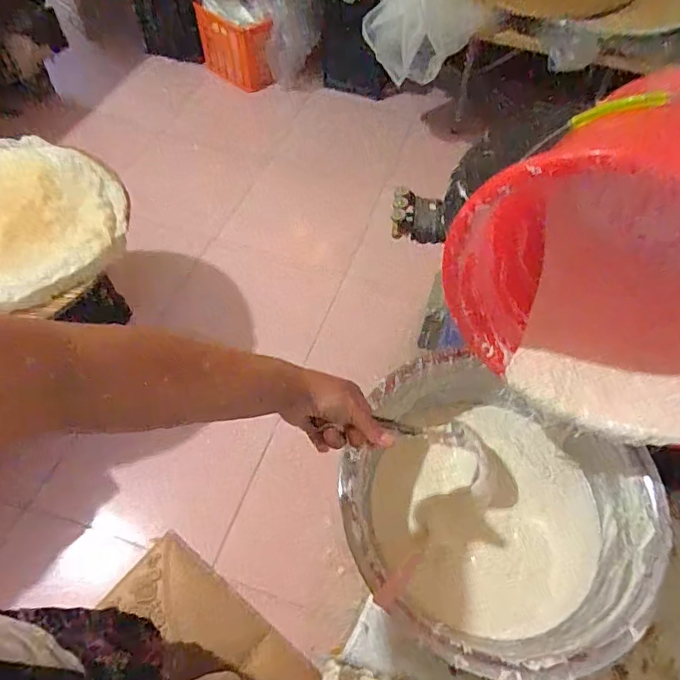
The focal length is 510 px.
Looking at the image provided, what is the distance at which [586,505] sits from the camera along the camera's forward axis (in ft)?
2.387

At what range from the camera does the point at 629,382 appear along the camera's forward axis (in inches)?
24.11

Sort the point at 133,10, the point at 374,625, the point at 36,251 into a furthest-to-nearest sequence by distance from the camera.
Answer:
the point at 133,10
the point at 36,251
the point at 374,625

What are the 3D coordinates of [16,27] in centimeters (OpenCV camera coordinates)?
(-125.7, -121.9, 201.7)

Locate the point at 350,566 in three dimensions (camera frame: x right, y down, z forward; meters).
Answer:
(0.029, 0.556, 1.260)

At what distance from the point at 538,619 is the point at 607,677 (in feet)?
0.401

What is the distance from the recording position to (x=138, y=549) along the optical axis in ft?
4.178

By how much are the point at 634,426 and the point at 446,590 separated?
0.330 meters

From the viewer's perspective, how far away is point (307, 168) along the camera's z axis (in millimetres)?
2256

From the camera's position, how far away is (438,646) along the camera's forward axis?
0.556m

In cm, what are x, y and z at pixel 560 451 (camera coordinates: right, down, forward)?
(34.2, 17.2, 77.4)

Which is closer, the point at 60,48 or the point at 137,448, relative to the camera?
the point at 137,448

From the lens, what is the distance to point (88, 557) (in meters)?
1.245

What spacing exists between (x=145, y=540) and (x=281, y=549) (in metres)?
0.336

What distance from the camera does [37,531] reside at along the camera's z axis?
1.255 metres

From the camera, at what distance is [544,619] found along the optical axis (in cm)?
65.4

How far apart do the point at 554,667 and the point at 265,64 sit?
2.366 meters

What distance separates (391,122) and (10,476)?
6.313 ft

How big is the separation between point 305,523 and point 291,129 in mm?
1634

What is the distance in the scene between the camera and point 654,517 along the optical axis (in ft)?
2.074

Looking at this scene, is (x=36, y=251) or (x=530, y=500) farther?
(x=36, y=251)

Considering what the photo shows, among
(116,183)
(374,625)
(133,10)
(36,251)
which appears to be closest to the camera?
(374,625)

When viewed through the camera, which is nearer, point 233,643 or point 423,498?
point 423,498
